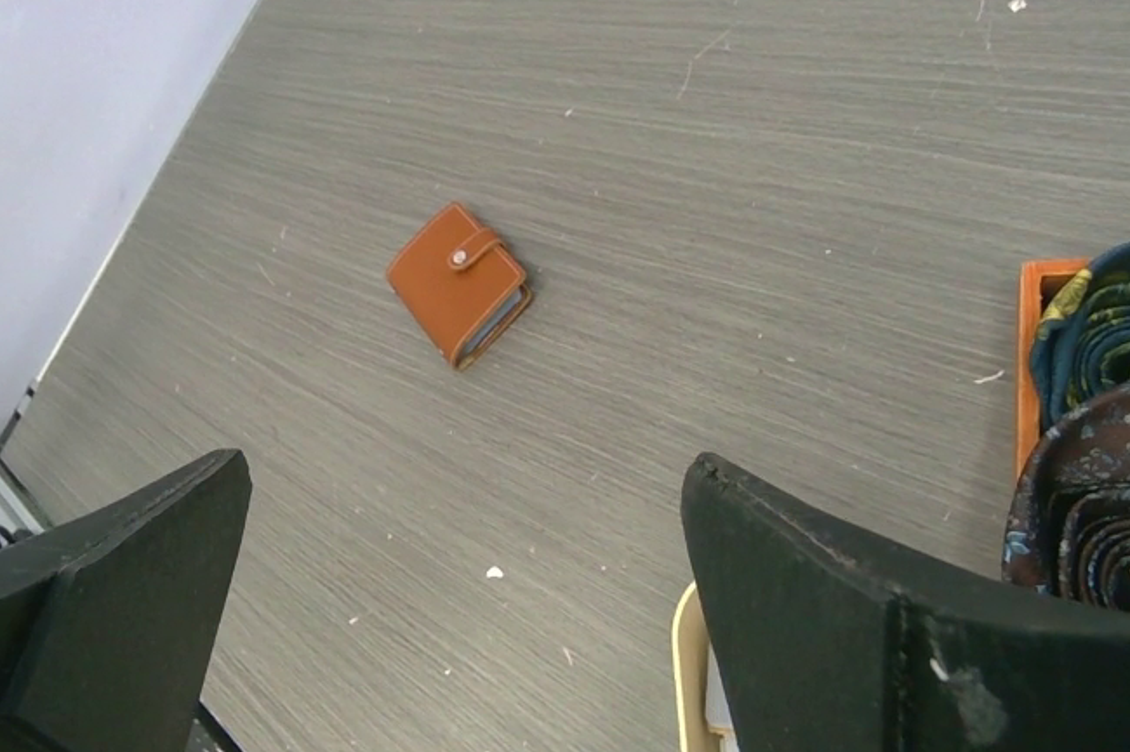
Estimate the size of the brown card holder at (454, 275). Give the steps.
True span ≈ 7.7 cm
Edges: (419, 322), (501, 241)
Span in pixels = √((501 - 419)² + (322 - 241)²) = 115 px
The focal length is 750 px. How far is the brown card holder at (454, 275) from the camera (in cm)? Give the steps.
Distance from the camera = focal length × true span / span in pixels = 750 × 7.7 / 115 = 50.2 cm
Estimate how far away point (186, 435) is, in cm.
63.8
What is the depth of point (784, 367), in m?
0.396
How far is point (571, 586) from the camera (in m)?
0.416
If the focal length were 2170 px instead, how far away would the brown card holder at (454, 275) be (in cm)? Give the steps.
Distance from the camera = focal length × true span / span in pixels = 2170 × 7.7 / 115 = 145.3 cm
